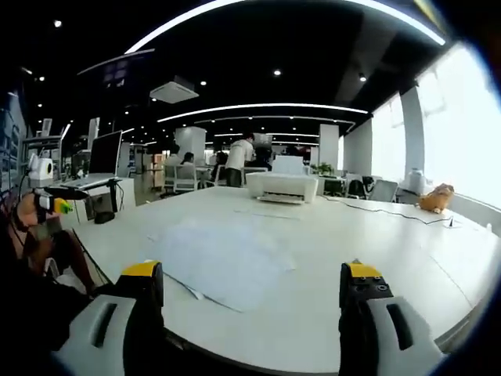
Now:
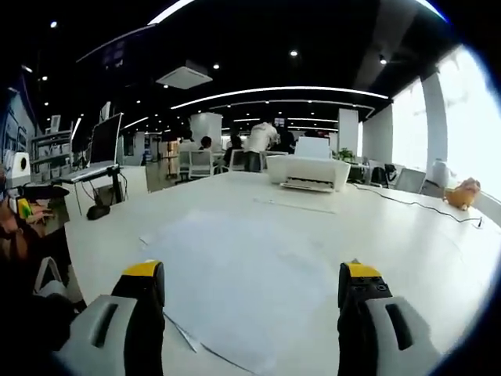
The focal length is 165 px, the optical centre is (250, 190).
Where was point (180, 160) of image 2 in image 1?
[165, 173]
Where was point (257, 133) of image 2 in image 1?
[235, 150]
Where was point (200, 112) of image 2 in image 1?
[184, 126]
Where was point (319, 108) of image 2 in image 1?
[301, 123]
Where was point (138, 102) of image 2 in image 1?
[126, 113]
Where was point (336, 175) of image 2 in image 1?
[306, 189]
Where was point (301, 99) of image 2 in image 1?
[283, 115]
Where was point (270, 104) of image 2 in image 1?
[253, 120]
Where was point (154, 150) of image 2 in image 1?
[138, 161]
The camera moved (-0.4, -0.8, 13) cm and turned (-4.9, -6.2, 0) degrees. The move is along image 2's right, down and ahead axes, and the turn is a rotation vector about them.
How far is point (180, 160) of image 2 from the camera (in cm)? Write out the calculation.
Same point in image 1: (165, 173)
Lens distortion: too large to triangulate
Depth ≈ 314.6 cm
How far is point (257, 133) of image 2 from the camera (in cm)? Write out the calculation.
Same point in image 1: (235, 150)
Lens distortion: small
Corrected for the turn = (235, 150) rotated by (4.9, 6.2, 0) degrees = (253, 135)
Parallax in x = 253 - 257 = -4 px, too small to triangulate
Depth ≈ 256.8 cm
